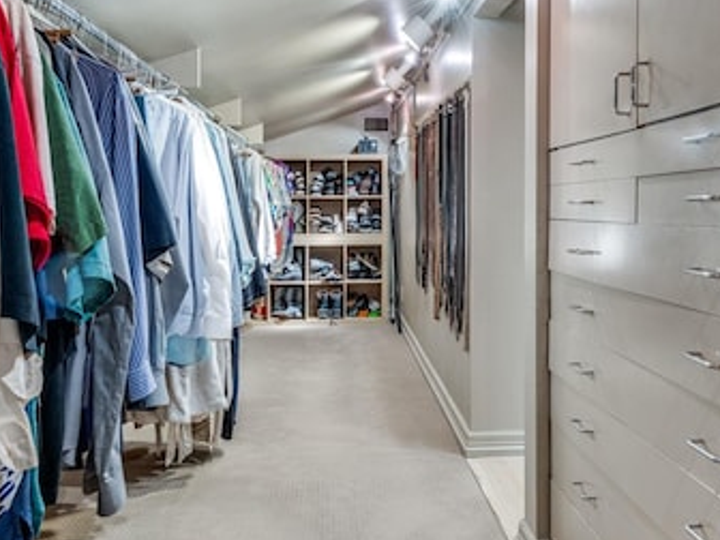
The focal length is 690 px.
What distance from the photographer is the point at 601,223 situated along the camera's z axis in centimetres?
171

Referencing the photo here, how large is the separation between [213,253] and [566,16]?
1.38 meters

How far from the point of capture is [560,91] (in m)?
2.02

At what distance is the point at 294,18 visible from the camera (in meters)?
3.15

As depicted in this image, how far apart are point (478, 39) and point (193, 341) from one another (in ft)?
6.32

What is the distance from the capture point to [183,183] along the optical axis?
7.75 feet

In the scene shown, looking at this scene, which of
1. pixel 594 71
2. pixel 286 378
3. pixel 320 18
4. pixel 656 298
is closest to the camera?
pixel 656 298

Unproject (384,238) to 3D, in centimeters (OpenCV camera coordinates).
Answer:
(31, -37, 808)

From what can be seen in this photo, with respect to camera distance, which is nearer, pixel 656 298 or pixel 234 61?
pixel 656 298

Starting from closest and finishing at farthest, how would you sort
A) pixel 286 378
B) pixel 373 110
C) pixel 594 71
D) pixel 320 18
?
pixel 594 71 → pixel 320 18 → pixel 286 378 → pixel 373 110

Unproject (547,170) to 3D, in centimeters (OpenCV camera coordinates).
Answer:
(60, -32, 216)

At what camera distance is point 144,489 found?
2.96 m

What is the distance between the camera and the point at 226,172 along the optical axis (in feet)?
9.46

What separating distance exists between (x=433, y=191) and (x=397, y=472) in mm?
2100

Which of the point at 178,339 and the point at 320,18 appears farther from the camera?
the point at 320,18

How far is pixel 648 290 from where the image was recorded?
4.75 ft

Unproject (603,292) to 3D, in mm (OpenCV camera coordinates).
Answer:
(622, 56, 1710)

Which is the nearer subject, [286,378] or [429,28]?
[429,28]

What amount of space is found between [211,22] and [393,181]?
4723 millimetres

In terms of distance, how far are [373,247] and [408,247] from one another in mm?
1618

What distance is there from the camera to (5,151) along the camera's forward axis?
1189 millimetres

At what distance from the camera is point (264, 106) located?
211 inches

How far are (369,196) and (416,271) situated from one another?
7.81 feet
